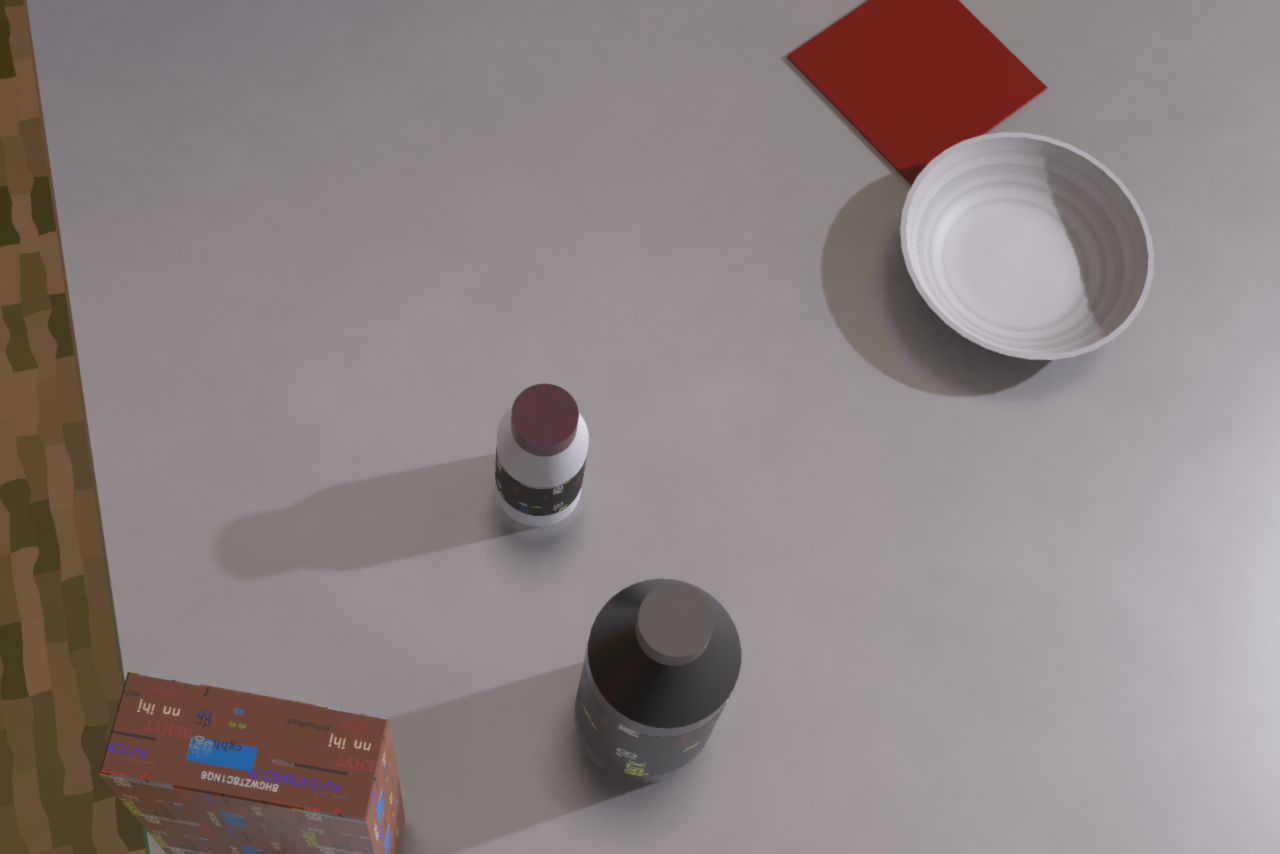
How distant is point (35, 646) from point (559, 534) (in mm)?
812

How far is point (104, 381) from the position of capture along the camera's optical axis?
90.0 cm

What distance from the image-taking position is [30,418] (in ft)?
5.31

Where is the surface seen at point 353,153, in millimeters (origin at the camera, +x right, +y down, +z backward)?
(-150, -143, -962)

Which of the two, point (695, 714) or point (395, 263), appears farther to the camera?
point (395, 263)

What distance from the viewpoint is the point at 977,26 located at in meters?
1.02

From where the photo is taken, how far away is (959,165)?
968mm

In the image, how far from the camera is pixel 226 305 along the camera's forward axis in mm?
922

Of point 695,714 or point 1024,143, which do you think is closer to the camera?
point 695,714

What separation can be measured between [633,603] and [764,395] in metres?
0.21

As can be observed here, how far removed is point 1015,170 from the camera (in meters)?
0.98

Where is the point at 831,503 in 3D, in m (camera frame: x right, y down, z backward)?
(0.094, 0.038, -0.908)

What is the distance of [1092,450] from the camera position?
0.93 meters

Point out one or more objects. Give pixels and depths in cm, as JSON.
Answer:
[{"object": "bowl", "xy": [1027, 246], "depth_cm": 97.1}, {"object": "bottle", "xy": [655, 679], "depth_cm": 73.6}]

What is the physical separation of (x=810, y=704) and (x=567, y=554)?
0.14m

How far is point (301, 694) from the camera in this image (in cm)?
84.8

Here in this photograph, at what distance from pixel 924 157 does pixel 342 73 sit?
0.31 metres

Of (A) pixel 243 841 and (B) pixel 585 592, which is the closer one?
(A) pixel 243 841
